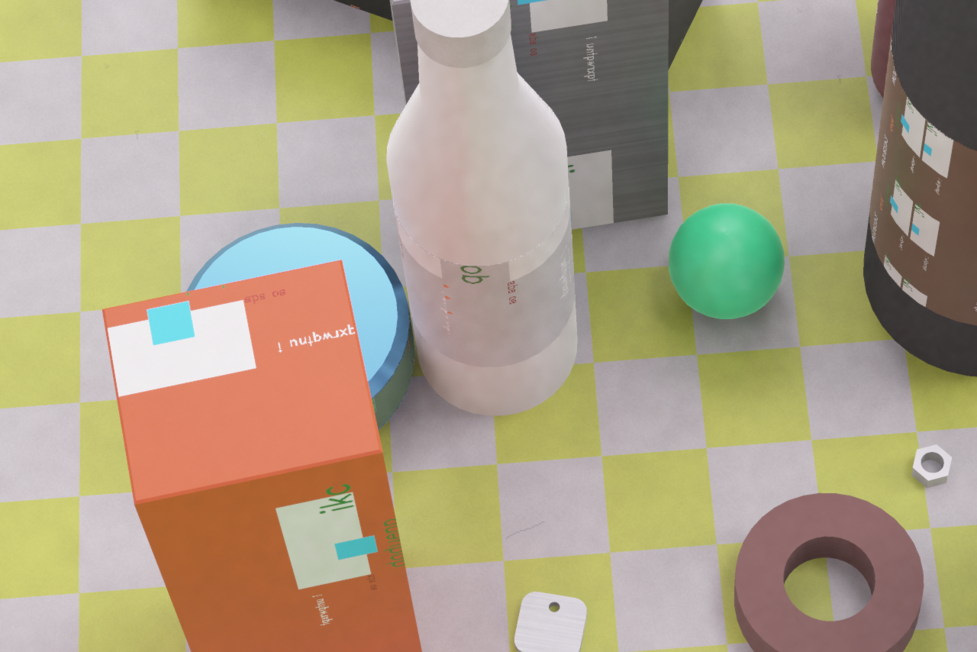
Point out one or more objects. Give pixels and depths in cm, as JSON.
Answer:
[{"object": "ball", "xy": [726, 261], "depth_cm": 106.8}]

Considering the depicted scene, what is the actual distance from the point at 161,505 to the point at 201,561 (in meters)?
0.045

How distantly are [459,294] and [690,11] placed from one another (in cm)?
20.4

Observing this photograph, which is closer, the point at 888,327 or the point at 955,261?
the point at 955,261

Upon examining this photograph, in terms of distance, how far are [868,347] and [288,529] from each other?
29.9 centimetres

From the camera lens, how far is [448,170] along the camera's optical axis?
951mm

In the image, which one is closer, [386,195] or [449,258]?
[449,258]

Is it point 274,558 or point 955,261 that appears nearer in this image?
point 274,558

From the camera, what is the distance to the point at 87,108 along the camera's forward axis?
116.1 centimetres

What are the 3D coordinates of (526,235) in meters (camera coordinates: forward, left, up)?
(0.978, -0.013, 0.030)

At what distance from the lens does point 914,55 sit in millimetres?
940

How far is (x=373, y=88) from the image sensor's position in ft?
3.798

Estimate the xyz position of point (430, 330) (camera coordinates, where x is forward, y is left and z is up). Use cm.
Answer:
(104.7, 2.1, -0.1)

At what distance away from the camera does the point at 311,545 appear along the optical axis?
892mm

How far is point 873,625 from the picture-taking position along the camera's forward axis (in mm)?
1023

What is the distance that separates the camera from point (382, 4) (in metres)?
1.163

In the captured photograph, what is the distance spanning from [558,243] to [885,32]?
179mm

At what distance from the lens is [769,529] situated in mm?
1042
